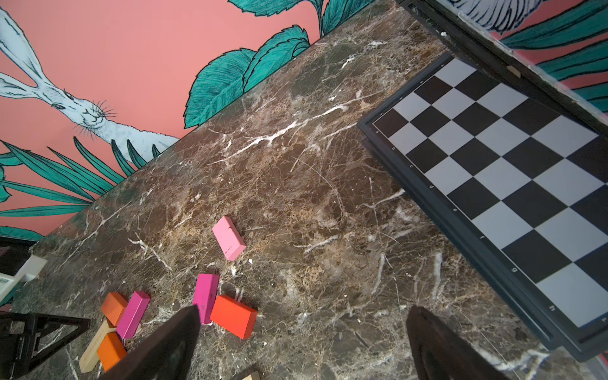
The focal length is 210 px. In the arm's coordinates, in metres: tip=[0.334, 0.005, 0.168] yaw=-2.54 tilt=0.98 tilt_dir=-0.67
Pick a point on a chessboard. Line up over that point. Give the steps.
Chessboard: at (493, 165)
Going straight down, the gripper lands at: (364, 311)
Offset right in the image ≈ 0.134 m
Offset up in the image ≈ 0.111 m
Image right, in the arm's axes = (cos(yaw), sin(yaw)) = (cos(-2.54), sin(-2.54)) = (-0.824, -0.566)
Image up, in the arm's axes = (-sin(yaw), cos(yaw)) = (0.566, -0.824)
Move = offset right * image right + offset up * image up = 0.134 * (-0.824, -0.566) + 0.111 * (0.566, -0.824) = (-0.048, -0.167) m
New position = tip + move = (0.334, 0.005) + (-0.048, -0.167) = (0.286, -0.162) m
Length of the move = sqrt((-0.048)^2 + (-0.167)^2) = 0.174 m
Lined up already (within 0.02 m)? 0.174 >= 0.02, so no
